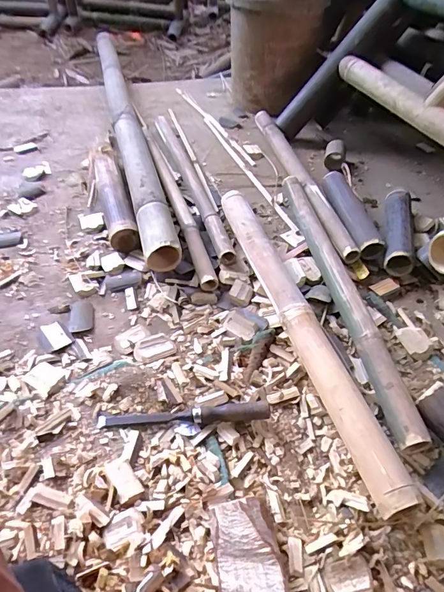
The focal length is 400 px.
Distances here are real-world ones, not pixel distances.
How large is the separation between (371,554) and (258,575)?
0.15 m

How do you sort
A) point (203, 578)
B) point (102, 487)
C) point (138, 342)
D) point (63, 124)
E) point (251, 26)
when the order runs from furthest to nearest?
1. point (63, 124)
2. point (251, 26)
3. point (138, 342)
4. point (102, 487)
5. point (203, 578)

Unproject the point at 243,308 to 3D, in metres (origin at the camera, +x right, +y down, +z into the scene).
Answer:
(0.039, 0.022, 0.721)

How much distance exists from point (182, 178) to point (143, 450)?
657mm

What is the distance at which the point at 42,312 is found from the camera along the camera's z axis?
0.70m

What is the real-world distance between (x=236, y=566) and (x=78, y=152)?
1.03m

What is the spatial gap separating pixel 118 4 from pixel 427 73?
161.8 centimetres

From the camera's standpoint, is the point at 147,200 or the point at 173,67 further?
the point at 173,67

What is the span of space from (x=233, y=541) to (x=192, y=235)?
54.1cm

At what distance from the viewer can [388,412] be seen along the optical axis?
558mm

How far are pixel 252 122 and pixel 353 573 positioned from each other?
115.7 centimetres

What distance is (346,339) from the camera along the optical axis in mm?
688

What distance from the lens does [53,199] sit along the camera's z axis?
92.7 centimetres

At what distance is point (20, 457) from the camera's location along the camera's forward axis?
527 mm

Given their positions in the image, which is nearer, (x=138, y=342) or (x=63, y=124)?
(x=138, y=342)

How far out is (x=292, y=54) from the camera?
118.2 cm

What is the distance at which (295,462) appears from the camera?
21.61 inches

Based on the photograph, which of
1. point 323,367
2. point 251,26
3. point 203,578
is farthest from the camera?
point 251,26

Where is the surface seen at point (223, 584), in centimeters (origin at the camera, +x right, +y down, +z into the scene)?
(0.2, 30.2, 42.0)

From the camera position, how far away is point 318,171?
1061 millimetres

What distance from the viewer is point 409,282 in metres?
0.78

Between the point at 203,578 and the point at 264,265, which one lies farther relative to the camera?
the point at 264,265

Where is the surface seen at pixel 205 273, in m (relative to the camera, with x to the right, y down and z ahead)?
(-0.031, -0.041, 0.729)
